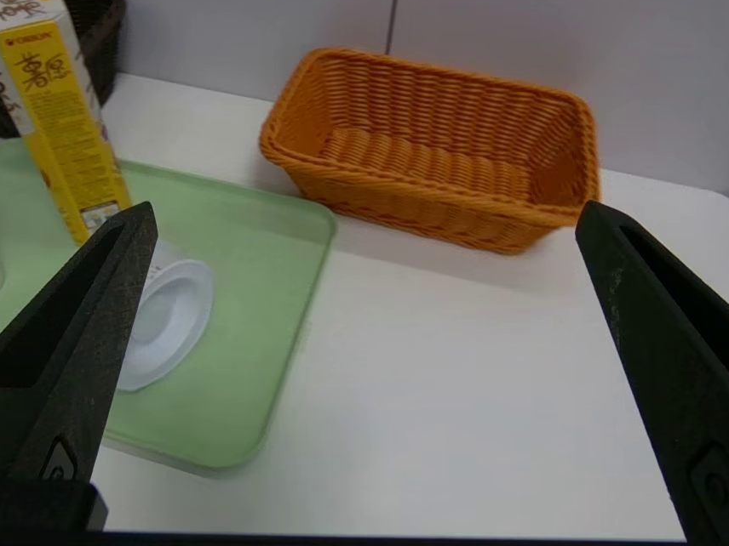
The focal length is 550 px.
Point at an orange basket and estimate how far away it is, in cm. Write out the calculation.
Position in the image: (415, 206)
Endpoints: (266, 119), (598, 185)
Apparent size = √((598 - 266)² + (185 - 119)²) = 338 px
Physical size ≈ 28.9 cm
Distance = focal length · physical size / apparent size = 550 · 28.9 / 338 = 47.0 cm
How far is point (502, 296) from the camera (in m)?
0.485
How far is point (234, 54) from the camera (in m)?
0.638
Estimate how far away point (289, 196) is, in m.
0.541
